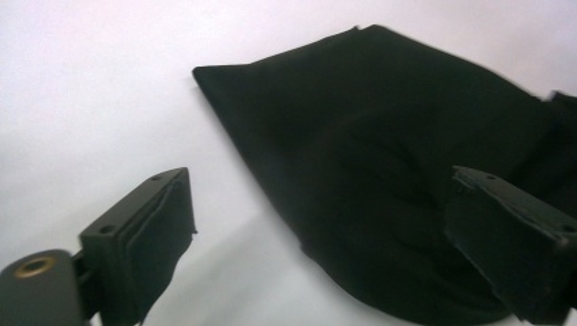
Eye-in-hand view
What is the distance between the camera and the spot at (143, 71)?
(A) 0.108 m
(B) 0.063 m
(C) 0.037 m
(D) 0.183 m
D
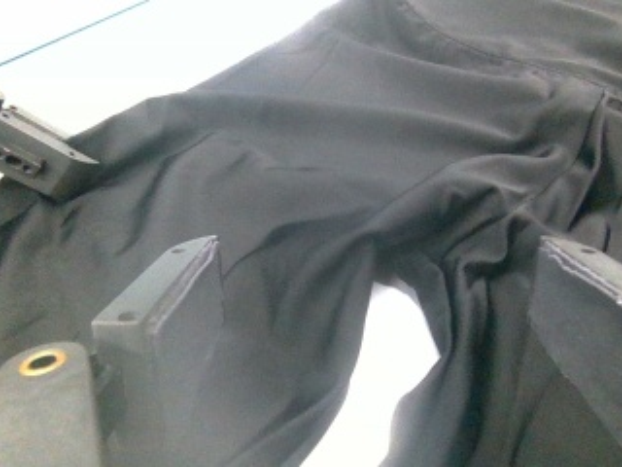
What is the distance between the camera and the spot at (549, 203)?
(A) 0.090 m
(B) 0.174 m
B
